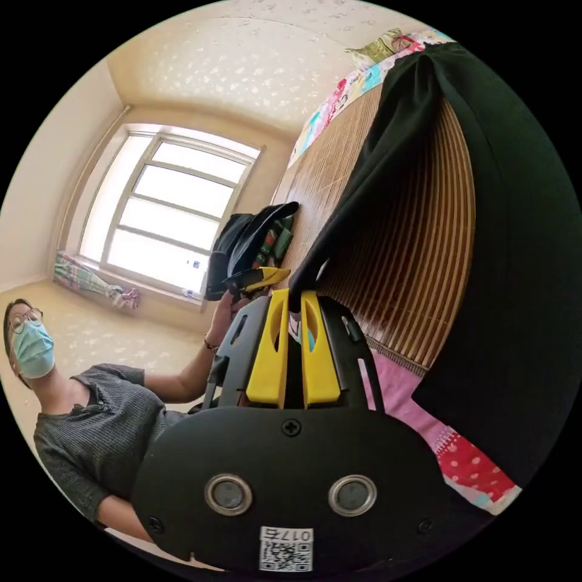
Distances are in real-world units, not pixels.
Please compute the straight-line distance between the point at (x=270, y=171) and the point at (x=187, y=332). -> 185 cm
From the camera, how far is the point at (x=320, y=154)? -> 52 cm
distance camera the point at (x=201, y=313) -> 163 cm
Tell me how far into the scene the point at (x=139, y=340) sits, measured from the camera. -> 110 cm
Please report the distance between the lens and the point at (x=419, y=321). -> 14 cm
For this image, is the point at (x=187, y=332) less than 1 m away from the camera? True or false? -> false
